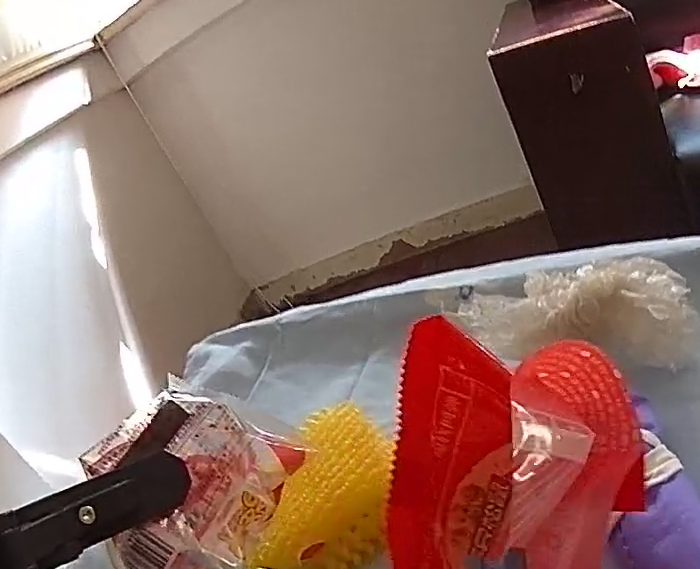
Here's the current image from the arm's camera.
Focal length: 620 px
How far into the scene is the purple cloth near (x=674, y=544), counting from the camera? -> roughly 14 centimetres
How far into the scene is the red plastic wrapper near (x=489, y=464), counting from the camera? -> roughly 15 centimetres
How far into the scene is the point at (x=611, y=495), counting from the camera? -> roughly 12 centimetres
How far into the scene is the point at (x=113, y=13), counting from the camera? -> roughly 141 centimetres
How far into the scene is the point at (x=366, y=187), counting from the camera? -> roughly 161 centimetres
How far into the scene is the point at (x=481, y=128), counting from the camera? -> roughly 146 centimetres
